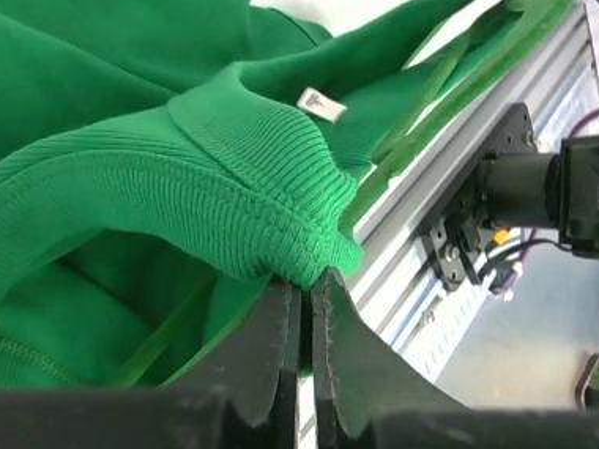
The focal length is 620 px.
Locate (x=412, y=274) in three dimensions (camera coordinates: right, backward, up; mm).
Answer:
(84, -463, -37)

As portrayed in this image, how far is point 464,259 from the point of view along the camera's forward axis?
49.1 cm

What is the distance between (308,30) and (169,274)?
155 millimetres

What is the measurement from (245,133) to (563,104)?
603mm

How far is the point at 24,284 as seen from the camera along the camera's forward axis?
232mm

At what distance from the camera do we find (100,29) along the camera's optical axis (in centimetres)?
24.5

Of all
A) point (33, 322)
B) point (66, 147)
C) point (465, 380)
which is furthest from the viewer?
point (465, 380)

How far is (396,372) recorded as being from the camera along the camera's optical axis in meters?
0.085

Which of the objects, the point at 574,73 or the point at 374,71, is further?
the point at 574,73

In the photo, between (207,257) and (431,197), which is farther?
(431,197)

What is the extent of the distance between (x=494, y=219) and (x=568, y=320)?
0.263m

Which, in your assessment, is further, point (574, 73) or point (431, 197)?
point (574, 73)

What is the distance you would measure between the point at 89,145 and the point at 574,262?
66.4 centimetres

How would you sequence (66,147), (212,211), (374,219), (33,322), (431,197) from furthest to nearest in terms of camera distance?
1. (431,197)
2. (374,219)
3. (33,322)
4. (66,147)
5. (212,211)

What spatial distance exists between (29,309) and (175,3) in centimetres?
14.1

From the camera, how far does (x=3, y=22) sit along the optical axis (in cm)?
21.8

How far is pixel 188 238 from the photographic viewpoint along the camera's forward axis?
0.142 meters

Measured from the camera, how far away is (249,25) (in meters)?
0.301

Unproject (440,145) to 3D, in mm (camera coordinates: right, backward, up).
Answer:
(112, -485, 63)

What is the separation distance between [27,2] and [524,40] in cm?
18.2

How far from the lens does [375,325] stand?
43.3 centimetres

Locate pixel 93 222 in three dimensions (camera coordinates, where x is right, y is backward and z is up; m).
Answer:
(-0.053, -0.159, 0.000)

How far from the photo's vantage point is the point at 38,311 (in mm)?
234
